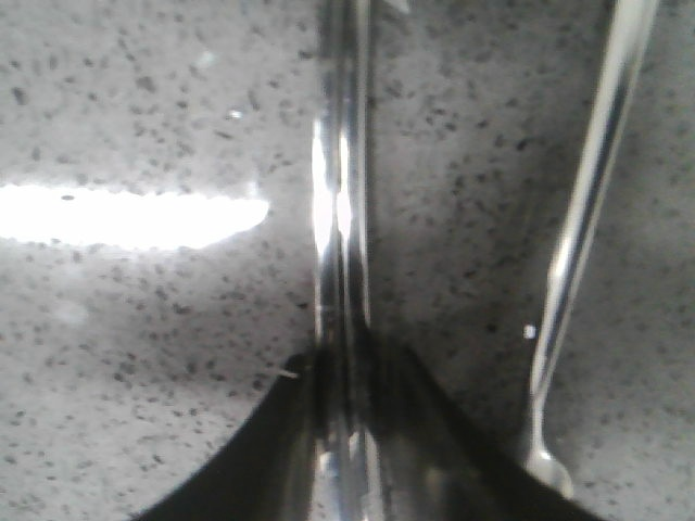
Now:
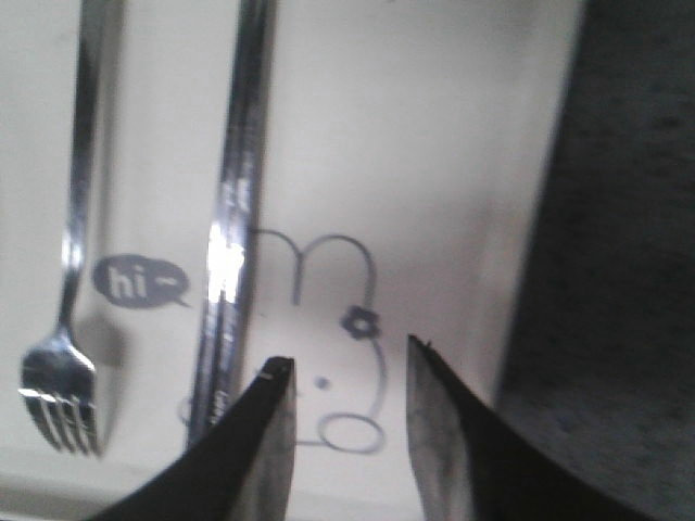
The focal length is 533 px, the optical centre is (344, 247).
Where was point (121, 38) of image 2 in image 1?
out of view
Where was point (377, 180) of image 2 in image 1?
out of view
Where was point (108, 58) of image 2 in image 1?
out of view
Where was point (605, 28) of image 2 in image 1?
out of view
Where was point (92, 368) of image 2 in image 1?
out of view
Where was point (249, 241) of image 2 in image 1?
out of view
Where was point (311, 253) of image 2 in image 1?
out of view
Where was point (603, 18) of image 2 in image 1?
out of view
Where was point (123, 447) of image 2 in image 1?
out of view
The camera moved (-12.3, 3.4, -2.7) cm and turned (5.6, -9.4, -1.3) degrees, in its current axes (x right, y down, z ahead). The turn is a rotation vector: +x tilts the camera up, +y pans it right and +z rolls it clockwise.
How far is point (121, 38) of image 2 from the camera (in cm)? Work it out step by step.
Same point in image 1: out of view, so can't triangulate
Estimated depth ≈ 15.7 cm
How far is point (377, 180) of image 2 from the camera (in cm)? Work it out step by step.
Same point in image 1: out of view, so can't triangulate
Estimated depth ≈ 15.6 cm
